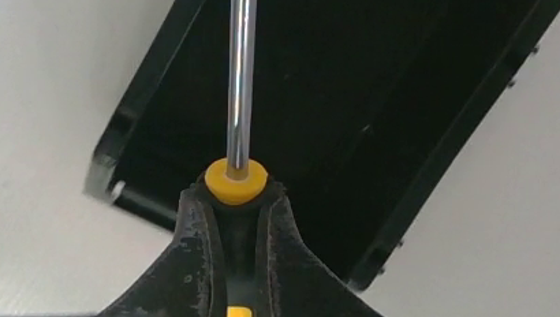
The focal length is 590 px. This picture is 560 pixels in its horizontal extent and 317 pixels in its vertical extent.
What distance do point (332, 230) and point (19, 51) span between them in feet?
0.569

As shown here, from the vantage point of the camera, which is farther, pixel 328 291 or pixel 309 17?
pixel 309 17

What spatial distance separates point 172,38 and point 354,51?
0.337 ft

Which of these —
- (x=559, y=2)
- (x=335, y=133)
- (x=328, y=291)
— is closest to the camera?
(x=328, y=291)

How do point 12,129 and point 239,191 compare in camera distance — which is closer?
point 239,191

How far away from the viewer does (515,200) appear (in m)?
0.323

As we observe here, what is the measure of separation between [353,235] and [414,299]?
110 millimetres

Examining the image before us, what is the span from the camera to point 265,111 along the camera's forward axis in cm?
29.3

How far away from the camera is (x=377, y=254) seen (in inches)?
9.34

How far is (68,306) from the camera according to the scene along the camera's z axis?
0.329 meters

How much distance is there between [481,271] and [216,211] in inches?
9.96

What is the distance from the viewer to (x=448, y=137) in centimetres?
22.5

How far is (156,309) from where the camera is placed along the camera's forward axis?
7.8 cm

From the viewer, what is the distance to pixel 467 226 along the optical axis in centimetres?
32.7

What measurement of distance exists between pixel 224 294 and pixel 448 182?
0.250 meters

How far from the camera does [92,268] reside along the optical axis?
0.322 m

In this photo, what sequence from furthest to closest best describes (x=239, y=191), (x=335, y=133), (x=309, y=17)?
(x=335, y=133)
(x=309, y=17)
(x=239, y=191)

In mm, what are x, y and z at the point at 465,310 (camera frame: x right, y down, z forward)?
(106, 87, 347)

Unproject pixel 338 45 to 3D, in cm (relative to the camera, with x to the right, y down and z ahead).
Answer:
(2.8, -5.5, 28.5)

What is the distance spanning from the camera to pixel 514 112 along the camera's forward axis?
1.004ft

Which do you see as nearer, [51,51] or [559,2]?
[559,2]

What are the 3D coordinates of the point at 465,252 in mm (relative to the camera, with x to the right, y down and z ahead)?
(102, 51, 333)

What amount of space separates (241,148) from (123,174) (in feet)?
0.456
